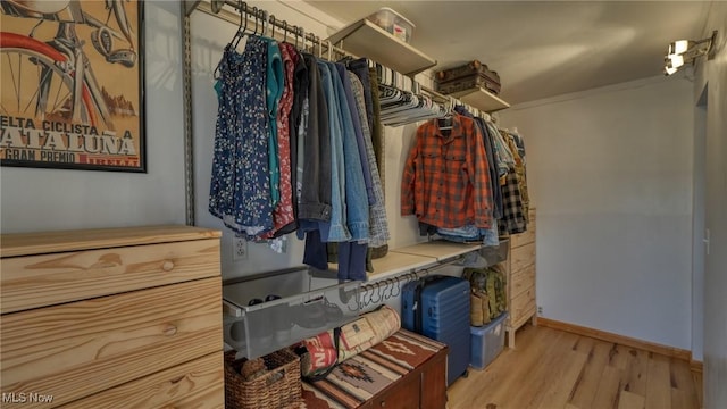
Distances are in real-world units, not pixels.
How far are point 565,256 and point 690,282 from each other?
0.86 m

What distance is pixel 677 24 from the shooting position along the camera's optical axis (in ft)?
5.93

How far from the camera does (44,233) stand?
2.82 feet

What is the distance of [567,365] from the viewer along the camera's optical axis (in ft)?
8.09

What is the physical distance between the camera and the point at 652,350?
2.67 meters

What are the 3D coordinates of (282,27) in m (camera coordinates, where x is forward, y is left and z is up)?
(1.09, 0.28, 0.61)

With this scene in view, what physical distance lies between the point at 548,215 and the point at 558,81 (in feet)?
4.18

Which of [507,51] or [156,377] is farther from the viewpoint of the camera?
[507,51]

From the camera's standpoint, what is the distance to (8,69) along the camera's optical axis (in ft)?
2.75

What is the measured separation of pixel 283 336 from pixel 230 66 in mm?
933

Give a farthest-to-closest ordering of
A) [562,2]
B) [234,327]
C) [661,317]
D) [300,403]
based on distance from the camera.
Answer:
[661,317]
[562,2]
[300,403]
[234,327]

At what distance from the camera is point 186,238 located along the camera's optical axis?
0.80 metres

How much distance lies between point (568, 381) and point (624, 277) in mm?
1177

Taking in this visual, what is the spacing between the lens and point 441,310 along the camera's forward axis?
204 cm

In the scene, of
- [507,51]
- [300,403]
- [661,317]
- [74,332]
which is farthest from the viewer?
[661,317]

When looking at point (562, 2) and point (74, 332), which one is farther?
point (562, 2)

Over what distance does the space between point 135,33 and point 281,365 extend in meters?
1.27

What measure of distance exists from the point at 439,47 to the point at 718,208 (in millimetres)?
1647

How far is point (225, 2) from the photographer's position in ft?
3.32

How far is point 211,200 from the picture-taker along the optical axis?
1.12m

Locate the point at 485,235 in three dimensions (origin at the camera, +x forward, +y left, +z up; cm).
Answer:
(201, -77, -20)

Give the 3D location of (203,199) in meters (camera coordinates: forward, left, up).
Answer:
(1.23, 0.62, 0.02)

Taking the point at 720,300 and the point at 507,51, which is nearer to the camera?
the point at 720,300
